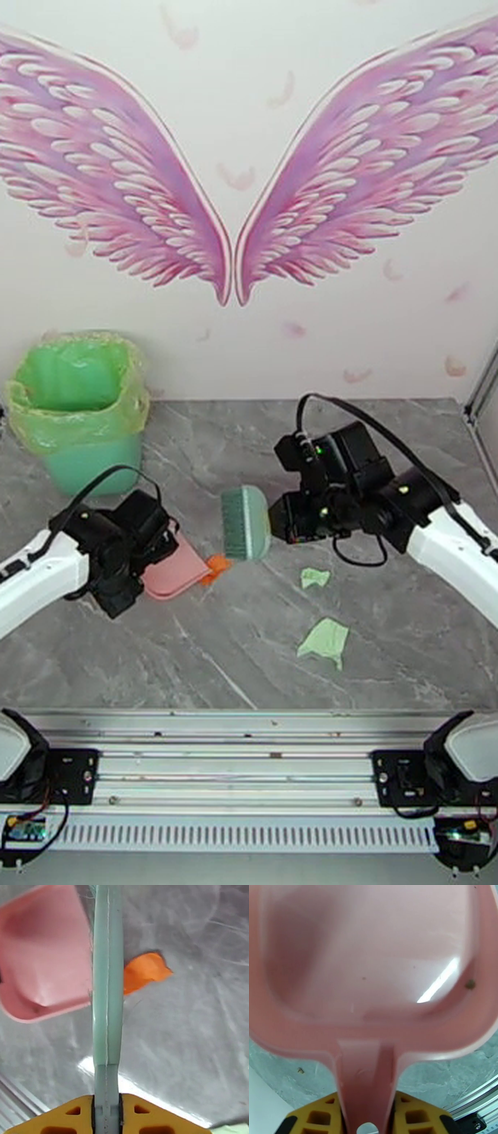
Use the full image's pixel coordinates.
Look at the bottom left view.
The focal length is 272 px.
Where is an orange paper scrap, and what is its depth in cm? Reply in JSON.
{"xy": [146, 970], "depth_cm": 31.5}
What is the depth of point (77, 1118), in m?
0.072
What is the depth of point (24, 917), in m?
0.314
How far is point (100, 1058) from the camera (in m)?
0.083
